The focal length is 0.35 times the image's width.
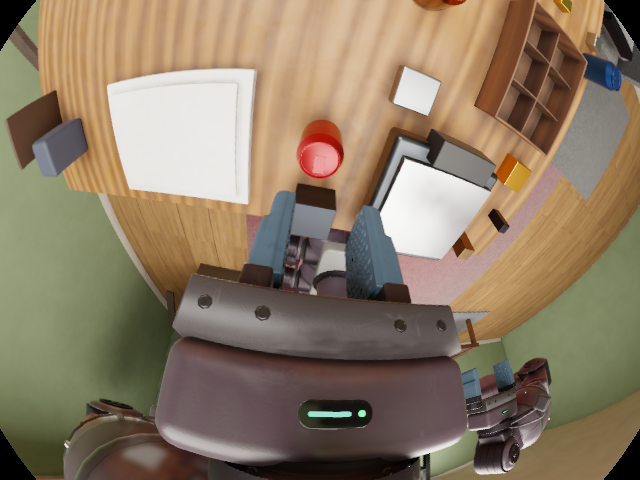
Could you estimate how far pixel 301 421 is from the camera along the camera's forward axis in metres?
0.041

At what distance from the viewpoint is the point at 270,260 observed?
0.266 feet

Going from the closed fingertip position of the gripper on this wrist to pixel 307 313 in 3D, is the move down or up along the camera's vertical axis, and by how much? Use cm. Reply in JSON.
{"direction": "down", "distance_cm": 3.1}

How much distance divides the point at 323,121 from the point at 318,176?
86 mm

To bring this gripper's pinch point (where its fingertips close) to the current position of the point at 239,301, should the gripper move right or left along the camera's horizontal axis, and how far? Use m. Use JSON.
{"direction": "left", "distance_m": 0.025}

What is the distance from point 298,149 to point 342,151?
0.175 feet

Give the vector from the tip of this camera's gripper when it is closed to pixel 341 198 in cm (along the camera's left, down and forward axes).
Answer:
(-3.8, -6.7, 27.5)

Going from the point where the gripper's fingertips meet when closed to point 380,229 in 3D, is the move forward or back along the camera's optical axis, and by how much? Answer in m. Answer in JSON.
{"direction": "back", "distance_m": 0.024}

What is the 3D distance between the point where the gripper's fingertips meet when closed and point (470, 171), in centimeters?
24.7

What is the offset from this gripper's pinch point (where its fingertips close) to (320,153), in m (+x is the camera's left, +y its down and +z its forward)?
(0.001, -0.092, 0.118)

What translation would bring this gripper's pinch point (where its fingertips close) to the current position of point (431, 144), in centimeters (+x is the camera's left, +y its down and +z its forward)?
(-14.6, -11.7, 12.2)

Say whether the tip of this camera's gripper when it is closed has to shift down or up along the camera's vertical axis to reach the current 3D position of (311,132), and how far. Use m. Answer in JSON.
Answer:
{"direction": "up", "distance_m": 0.122}

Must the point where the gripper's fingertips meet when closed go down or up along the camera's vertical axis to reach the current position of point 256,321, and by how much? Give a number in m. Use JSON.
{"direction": "down", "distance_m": 0.033}

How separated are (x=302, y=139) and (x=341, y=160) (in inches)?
2.14

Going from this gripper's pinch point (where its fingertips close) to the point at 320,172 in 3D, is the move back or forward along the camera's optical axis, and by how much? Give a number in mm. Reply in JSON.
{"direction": "forward", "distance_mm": 136}

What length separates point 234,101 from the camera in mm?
256

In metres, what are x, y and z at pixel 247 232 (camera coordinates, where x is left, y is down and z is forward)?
(0.521, -0.054, 1.553)

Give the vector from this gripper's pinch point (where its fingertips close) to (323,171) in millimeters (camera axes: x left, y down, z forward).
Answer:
(-3, -74, 135)

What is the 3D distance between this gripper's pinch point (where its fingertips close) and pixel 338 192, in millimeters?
278

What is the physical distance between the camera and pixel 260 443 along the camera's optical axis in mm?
35
